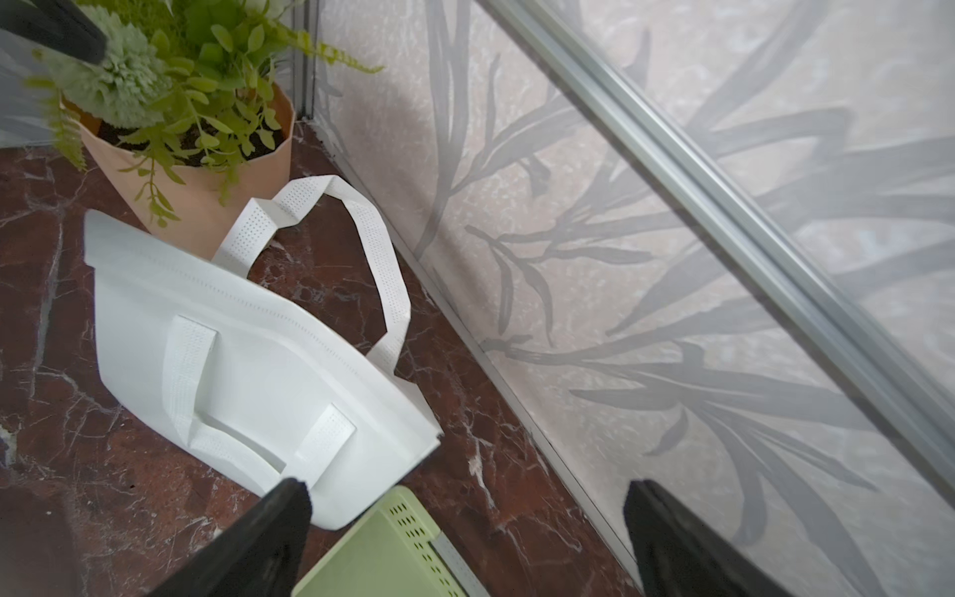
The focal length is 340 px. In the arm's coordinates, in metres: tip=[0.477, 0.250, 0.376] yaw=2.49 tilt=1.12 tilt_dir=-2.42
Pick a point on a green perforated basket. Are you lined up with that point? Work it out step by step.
Green perforated basket: pixel (383, 560)
Where the gripper would land, going straight down: (351, 536)
Error right in the picture ≈ 0.048 m
Error up in the picture ≈ -0.018 m
Picture right, in the arm's axes = (cos(yaw), sin(yaw)) = (cos(2.49), sin(2.49)) = (-0.795, 0.606)
Picture up, in the arm's axes = (-sin(yaw), cos(yaw)) = (-0.606, -0.795)
Move = error right * picture right + error up * picture up = 0.048 * (-0.795, 0.606) + (-0.018) * (-0.606, -0.795) = (-0.027, 0.043) m
Goal = tip + move = (0.477, 0.250) + (-0.027, 0.043) = (0.450, 0.293) m
Distance to move = sqrt((-0.027)^2 + 0.043^2) = 0.051 m
Lined up (within 0.02 m)? 0.051 >= 0.02, so no
